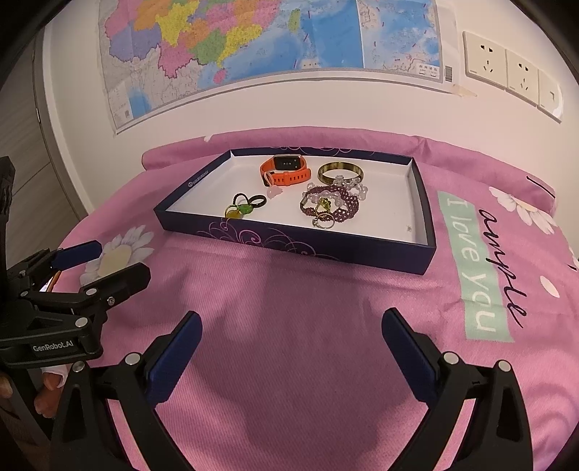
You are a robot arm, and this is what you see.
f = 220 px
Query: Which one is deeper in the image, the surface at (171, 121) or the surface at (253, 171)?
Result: The surface at (171, 121)
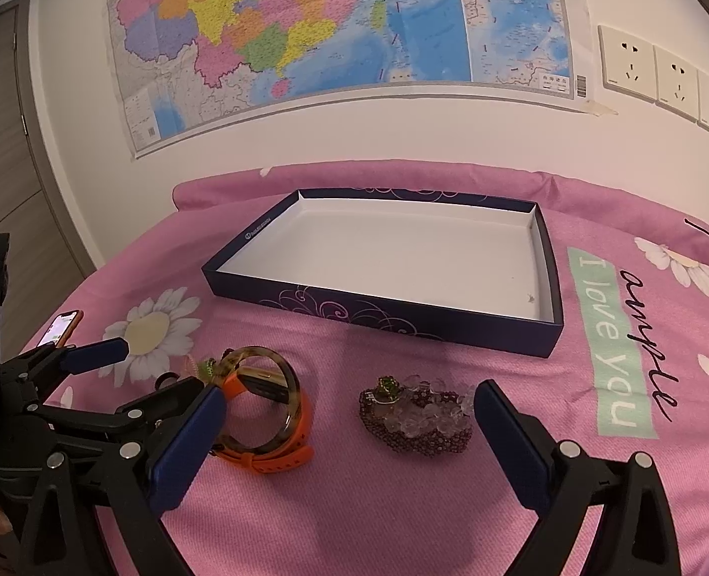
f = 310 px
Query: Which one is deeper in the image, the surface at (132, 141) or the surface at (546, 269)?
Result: The surface at (132, 141)
